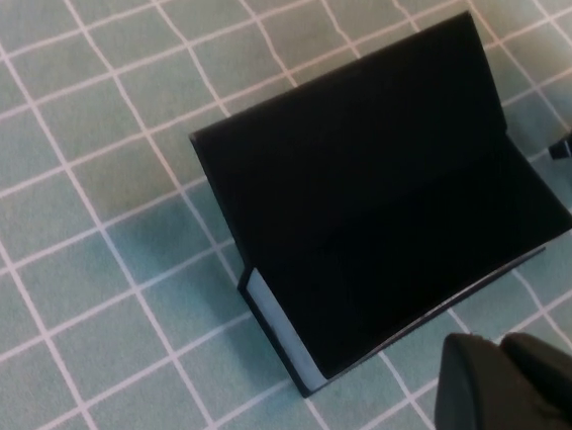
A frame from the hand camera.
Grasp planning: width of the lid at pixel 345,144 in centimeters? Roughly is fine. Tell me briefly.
About 7 cm across.
